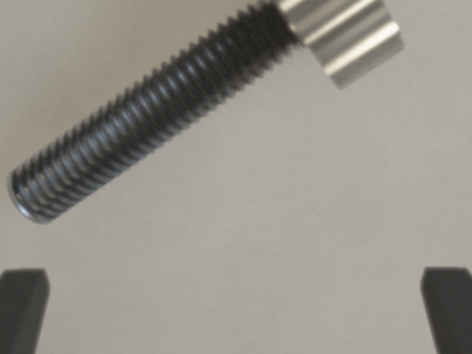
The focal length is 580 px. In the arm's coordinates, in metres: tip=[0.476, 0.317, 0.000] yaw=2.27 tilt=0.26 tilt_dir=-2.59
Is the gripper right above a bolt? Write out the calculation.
Bolt: pixel (225, 60)
Where the gripper would land: (225, 144)
Error right in the image: about -0.001 m
Error up in the image: about 0.032 m
Image right, in the arm's axes = (cos(yaw), sin(yaw)) = (cos(2.27), sin(2.27)) = (-0.644, 0.765)
Image up, in the arm's axes = (-sin(yaw), cos(yaw)) = (-0.765, -0.644)
Move = error right * image right + error up * image up = -0.001 * (-0.644, 0.765) + 0.032 * (-0.765, -0.644) = (-0.024, -0.021) m
New position = tip + move = (0.476, 0.317) + (-0.024, -0.021) = (0.452, 0.296) m
Length of the move = sqrt((-0.024)^2 + (-0.021)^2) = 0.032 m
Lined up (within 0.02 m)? 0.032 >= 0.02, so no
